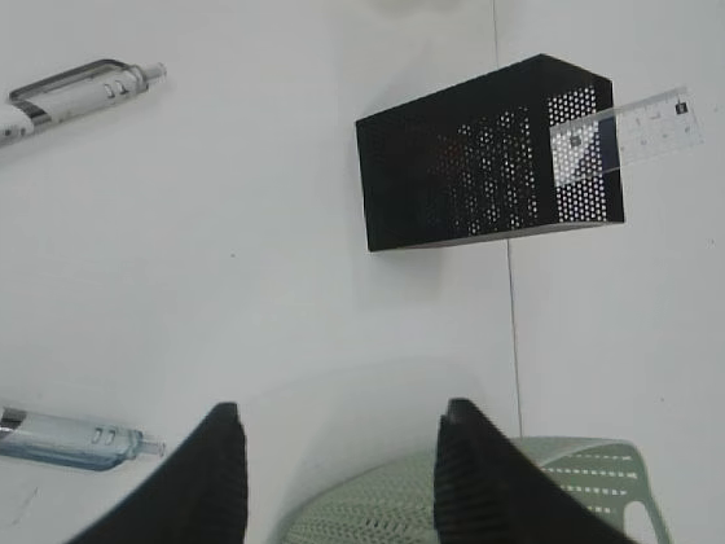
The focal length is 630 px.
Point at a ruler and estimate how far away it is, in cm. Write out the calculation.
Location: (655, 126)
Edges: (613, 109), (629, 163)
Span in pixels = √((629 − 613)² + (163 − 109)²) = 56 px
True span ≈ 2.8 cm
Depth = focal length × true span / span in pixels = 630 × 2.8 / 56 = 31.5 cm
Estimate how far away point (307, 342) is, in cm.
30.5
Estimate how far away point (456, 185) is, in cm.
30.0
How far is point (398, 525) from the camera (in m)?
0.24
